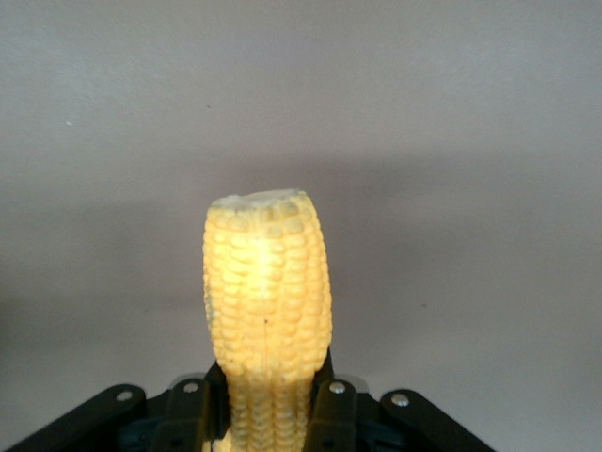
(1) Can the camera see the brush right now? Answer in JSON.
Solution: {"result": false}
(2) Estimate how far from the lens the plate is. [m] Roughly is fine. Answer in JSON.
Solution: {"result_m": null}
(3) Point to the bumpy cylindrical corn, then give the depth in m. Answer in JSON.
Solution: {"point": [268, 321], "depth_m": 0.12}
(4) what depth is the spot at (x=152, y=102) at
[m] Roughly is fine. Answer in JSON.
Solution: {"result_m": 0.23}
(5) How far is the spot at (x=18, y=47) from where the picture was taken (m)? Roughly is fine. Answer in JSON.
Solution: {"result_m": 0.21}
